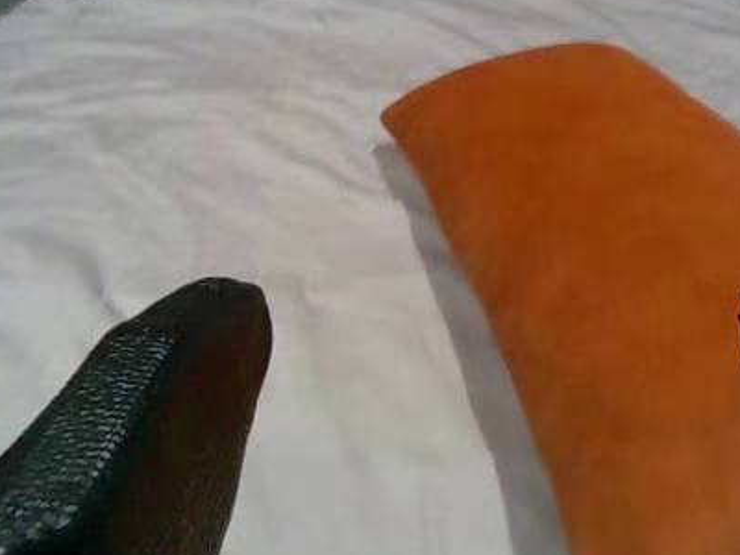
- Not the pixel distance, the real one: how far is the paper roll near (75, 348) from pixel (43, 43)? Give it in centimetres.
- I don't see any paper roll in this image.
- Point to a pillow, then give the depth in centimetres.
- (676, 333), 31.5 centimeters
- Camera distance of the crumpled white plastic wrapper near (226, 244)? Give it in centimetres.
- I can't find the crumpled white plastic wrapper in this picture.
